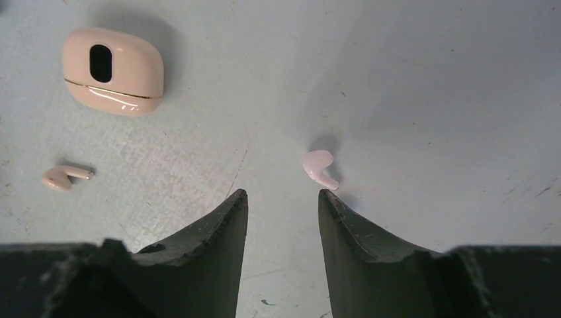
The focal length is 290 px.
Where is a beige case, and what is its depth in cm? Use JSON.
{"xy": [127, 95], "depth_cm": 15.4}
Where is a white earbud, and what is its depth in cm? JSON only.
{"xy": [318, 159], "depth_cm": 17.9}
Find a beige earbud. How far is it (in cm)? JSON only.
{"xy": [57, 181], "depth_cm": 19.5}
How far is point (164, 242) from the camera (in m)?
0.08
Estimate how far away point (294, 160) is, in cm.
18.4
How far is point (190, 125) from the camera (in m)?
0.18
